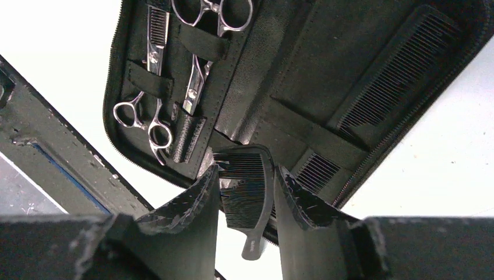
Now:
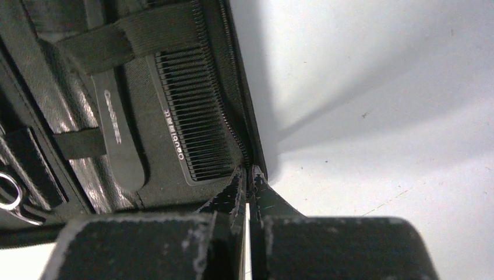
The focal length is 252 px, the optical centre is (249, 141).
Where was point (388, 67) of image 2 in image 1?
out of view
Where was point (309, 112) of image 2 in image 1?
out of view
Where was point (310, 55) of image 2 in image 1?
out of view
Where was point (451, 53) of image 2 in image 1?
out of view
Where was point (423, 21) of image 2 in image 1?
out of view
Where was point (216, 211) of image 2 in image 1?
on the gripper
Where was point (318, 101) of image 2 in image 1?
out of view
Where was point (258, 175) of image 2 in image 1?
on the gripper
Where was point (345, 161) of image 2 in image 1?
out of view
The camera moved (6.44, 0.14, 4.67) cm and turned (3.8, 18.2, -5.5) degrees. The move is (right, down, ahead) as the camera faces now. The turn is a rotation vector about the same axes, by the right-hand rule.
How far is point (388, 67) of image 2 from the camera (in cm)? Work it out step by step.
In image 1: out of view, so can't triangulate
Estimated depth: about 13.6 cm
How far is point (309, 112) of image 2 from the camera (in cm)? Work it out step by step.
In image 1: out of view, so can't triangulate
Estimated depth: about 14.6 cm
